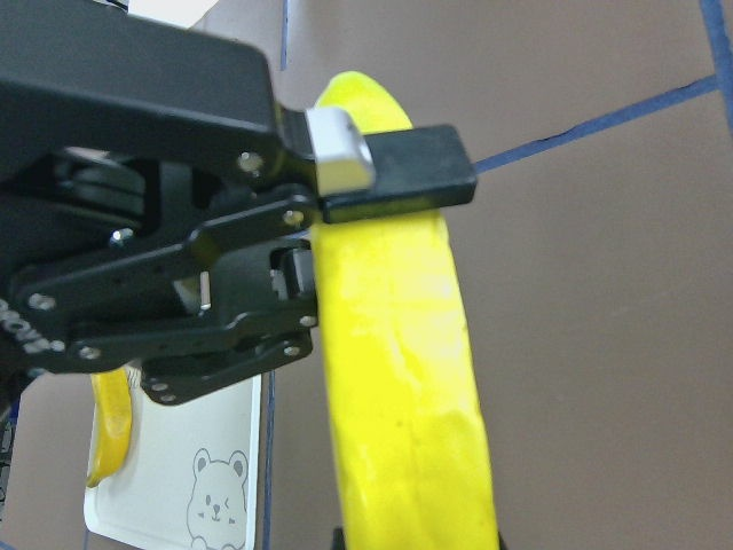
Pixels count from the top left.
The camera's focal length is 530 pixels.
Of the point at (410, 162) and the point at (168, 517), the more distant from the viewpoint is the point at (168, 517).
The distance from the camera to the point at (574, 313) is 32.5cm.
In the real scene, the point at (168, 517) and the point at (574, 313) are separated by 50.0cm, point to point.
When the point at (70, 386) and the point at (204, 79) are compared by camera distance, the farther is the point at (70, 386).
The estimated depth of the point at (355, 210) from the camera is 13.5cm.
